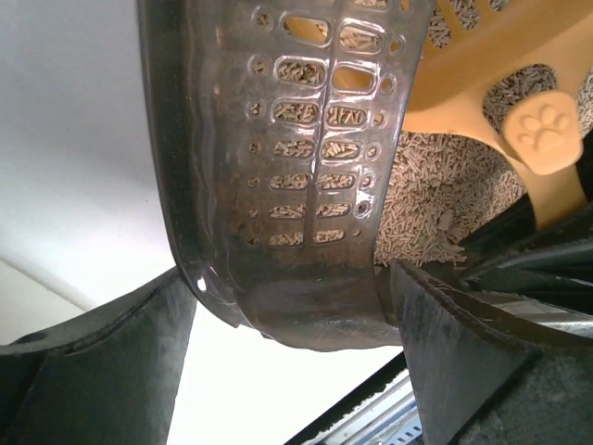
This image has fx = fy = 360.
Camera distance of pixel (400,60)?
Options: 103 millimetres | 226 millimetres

103 millimetres

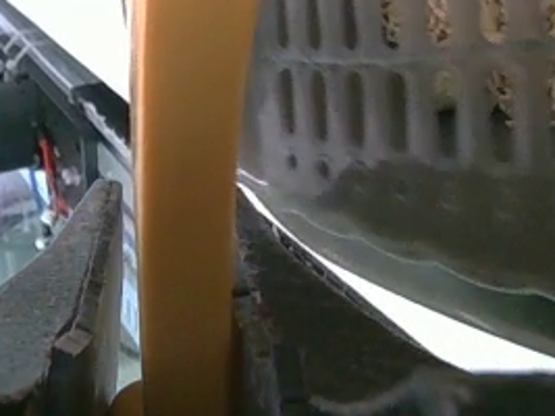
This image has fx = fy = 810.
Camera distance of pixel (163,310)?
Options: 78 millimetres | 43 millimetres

78 millimetres

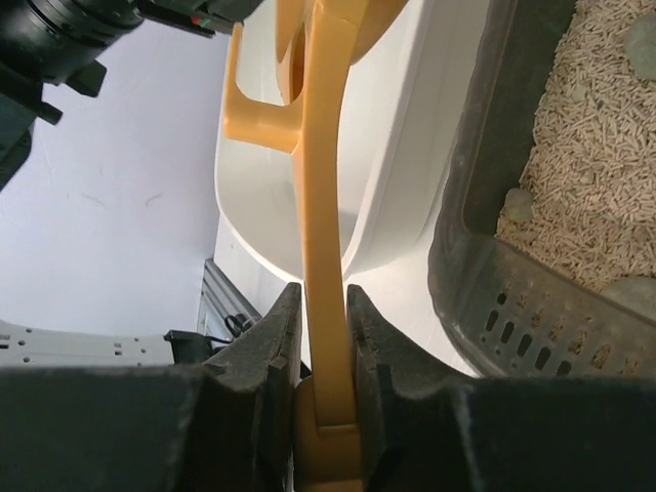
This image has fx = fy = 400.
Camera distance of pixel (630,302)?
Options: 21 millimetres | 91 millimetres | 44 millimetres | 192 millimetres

192 millimetres

